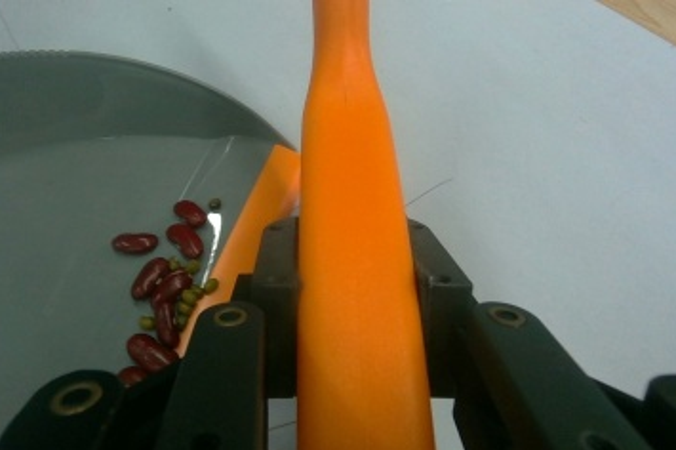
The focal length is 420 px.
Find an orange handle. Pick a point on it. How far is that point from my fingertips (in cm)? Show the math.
Where the fingertips would meet: at (338, 252), depth ~ 11.2 cm
Orange handle: at (364, 391), depth ~ 6.9 cm
Ahead = object depth - fingertip depth = 6.9 - 11.2 = -4.3 cm
Right of the fingertips ~ 0.1 cm
Down from the fingertips ~ 2.1 cm
Total distance = sqrt(ahead**2 + right**2 + down**2) = sqrt((-4.3)**2 + 0.1**2 + 2.1**2) = 4.8 cm
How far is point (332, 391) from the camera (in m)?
0.070
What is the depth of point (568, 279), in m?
0.154
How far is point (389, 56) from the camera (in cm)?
21.2
